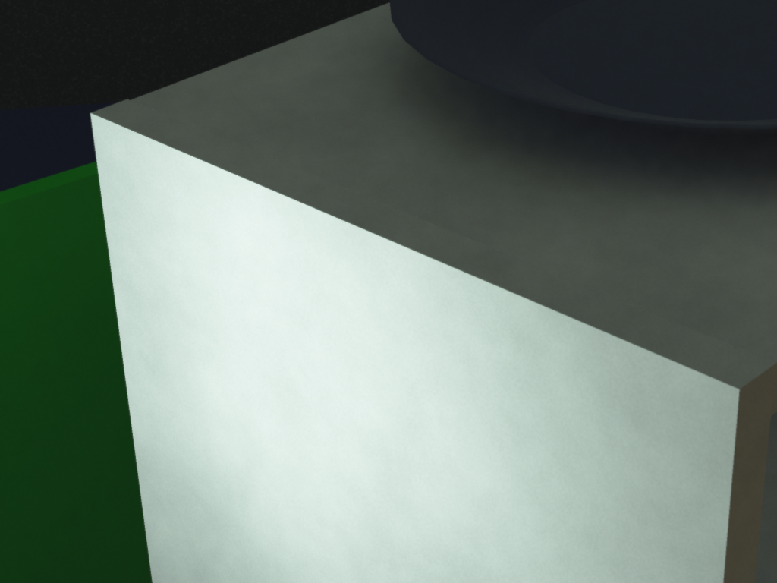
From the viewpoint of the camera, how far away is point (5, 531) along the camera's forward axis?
1.320 meters

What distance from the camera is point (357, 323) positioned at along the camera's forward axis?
20.18 inches

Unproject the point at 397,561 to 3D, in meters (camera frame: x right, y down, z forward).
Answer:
(0.003, 0.089, 0.546)

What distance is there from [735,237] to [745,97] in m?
0.096

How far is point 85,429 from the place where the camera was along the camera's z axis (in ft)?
4.363

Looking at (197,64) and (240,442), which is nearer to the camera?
(240,442)

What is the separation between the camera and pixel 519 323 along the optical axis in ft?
1.507

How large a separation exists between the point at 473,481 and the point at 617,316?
8.5 centimetres

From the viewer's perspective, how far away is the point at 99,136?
57.9cm

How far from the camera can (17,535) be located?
1328 millimetres

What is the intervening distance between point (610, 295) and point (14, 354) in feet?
2.886

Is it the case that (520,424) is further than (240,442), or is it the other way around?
(240,442)

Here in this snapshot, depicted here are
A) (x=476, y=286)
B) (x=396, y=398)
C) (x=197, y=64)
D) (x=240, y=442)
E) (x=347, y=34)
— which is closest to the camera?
(x=476, y=286)

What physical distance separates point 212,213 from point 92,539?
0.884m

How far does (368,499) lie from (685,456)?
14.3 cm

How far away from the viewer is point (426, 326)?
1.603 ft

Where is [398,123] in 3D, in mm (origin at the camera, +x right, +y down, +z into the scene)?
(3, -57, 562)

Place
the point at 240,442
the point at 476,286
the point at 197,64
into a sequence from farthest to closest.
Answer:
the point at 197,64, the point at 240,442, the point at 476,286

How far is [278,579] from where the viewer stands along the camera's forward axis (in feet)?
1.987

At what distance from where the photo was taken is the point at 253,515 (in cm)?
60.1

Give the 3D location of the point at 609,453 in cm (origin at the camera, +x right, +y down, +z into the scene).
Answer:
(6.1, 4.4, 45.3)

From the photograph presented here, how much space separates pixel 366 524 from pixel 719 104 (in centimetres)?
18.4

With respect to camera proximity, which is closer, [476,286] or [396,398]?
[476,286]
